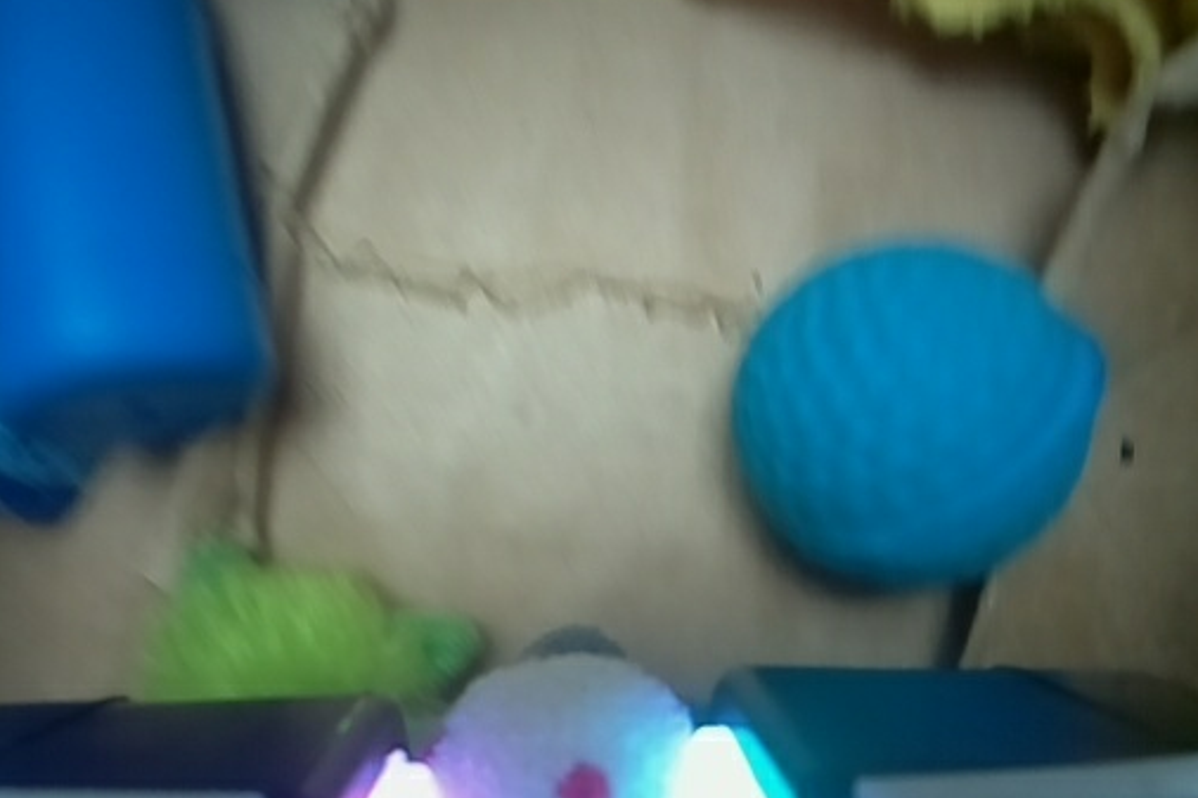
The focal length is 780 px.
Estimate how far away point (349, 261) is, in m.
0.117
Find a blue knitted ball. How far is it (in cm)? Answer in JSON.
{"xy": [917, 413], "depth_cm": 7.8}
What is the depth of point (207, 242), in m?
0.092
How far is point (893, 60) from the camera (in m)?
0.115
